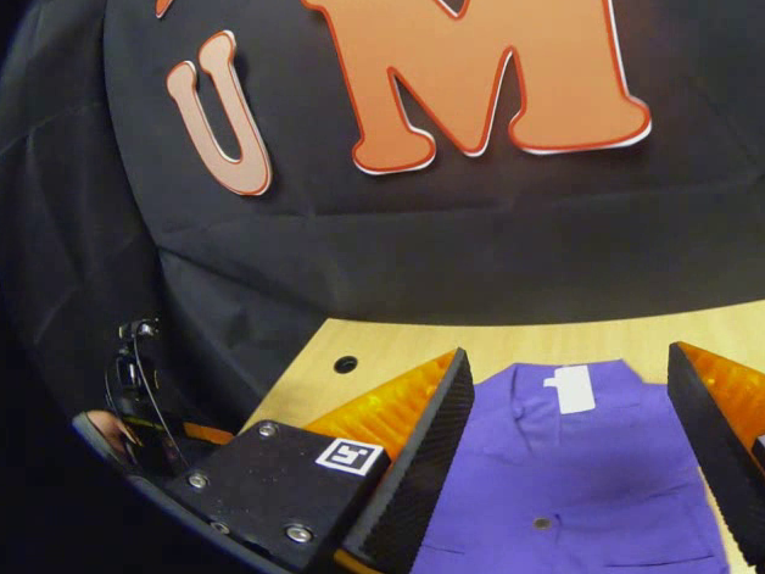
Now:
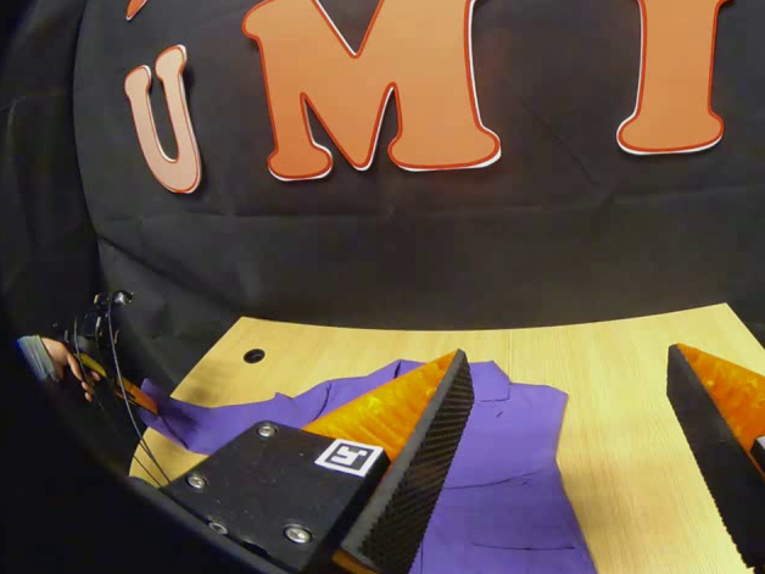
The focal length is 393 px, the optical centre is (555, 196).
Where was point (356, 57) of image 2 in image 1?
[458, 18]
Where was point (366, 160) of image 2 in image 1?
[479, 143]
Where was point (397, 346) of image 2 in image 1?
[508, 344]
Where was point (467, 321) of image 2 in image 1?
[593, 312]
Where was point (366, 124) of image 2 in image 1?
[478, 100]
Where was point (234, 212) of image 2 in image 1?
[315, 212]
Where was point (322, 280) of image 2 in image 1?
[426, 279]
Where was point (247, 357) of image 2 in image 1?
[338, 366]
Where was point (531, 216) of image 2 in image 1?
[679, 199]
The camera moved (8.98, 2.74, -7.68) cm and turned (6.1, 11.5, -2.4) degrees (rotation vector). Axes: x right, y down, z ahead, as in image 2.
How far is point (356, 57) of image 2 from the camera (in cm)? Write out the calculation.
Match in image 1: (458, 18)
Lens distortion: too large to triangulate
Depth by eye ≈ 41.1 cm
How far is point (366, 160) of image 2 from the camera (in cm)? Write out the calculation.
Match in image 1: (479, 143)
Lens distortion: too large to triangulate
Depth by eye ≈ 48.2 cm
